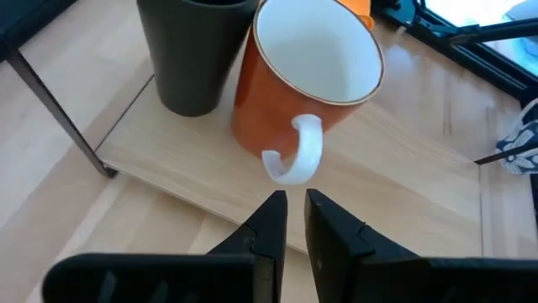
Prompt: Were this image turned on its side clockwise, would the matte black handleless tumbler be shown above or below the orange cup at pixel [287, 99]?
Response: above

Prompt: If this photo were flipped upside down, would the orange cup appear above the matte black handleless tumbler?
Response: yes

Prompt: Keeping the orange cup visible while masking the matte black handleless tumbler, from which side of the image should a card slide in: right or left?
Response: left

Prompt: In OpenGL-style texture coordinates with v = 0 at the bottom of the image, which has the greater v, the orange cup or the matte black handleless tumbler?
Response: the matte black handleless tumbler

